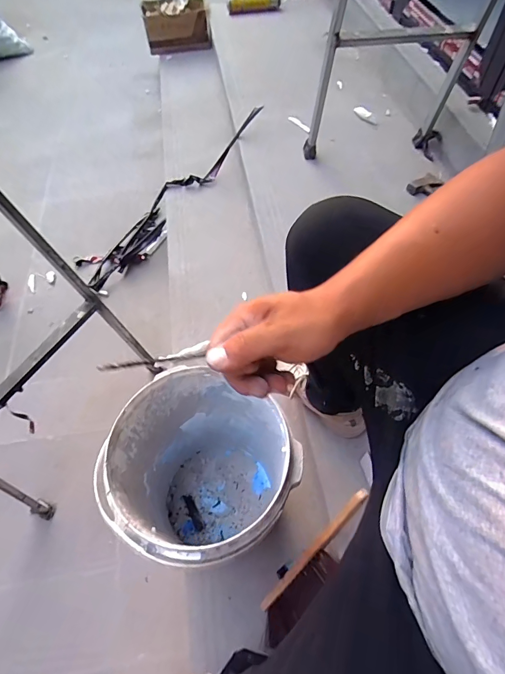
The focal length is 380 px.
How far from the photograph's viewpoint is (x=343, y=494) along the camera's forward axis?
0.79 m

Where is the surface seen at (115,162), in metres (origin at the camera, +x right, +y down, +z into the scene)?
(-0.619, -0.785, 1.750)

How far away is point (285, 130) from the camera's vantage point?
1442 millimetres

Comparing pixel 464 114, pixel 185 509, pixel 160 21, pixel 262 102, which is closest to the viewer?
pixel 185 509

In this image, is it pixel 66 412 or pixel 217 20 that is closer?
pixel 66 412

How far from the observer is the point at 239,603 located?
801mm

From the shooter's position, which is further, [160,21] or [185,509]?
[160,21]

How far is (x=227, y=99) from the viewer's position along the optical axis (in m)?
1.57

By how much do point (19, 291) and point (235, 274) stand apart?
82.8 centimetres

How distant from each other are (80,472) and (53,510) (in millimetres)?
117

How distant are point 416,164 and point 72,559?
168.2 centimetres

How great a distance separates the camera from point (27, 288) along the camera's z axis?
4.739 feet

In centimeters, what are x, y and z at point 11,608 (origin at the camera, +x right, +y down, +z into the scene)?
(-56.6, 63.7, 87.6)

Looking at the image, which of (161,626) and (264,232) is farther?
(264,232)

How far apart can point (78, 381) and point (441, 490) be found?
3.810 feet

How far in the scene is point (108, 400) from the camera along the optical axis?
1.25m

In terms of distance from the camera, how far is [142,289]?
1477 mm

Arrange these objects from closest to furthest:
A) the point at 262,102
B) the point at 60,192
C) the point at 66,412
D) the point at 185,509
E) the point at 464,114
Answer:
the point at 185,509 → the point at 66,412 → the point at 464,114 → the point at 262,102 → the point at 60,192

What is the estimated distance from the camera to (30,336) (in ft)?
4.47

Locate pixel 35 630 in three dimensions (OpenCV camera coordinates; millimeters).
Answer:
(-503, 681, 866)

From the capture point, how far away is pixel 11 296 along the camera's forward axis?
1.43 m

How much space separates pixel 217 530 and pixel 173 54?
85.00 inches

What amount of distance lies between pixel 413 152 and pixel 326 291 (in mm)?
1396
